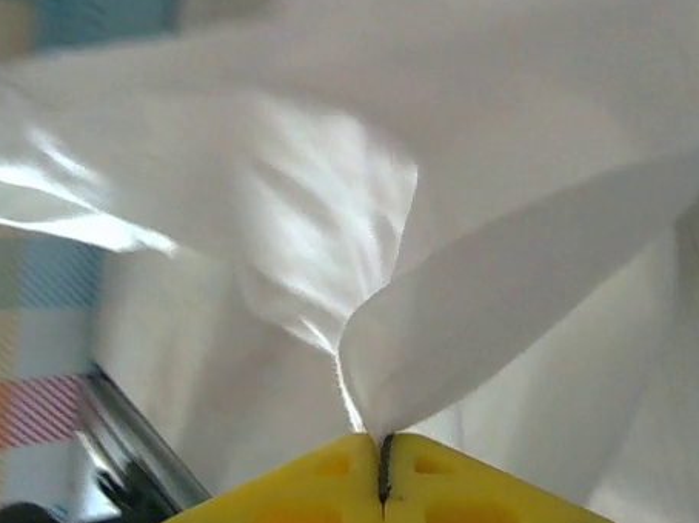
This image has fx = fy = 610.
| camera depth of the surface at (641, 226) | 202 mm |
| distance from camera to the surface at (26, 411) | 753 mm |
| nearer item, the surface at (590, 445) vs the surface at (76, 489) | the surface at (590, 445) |
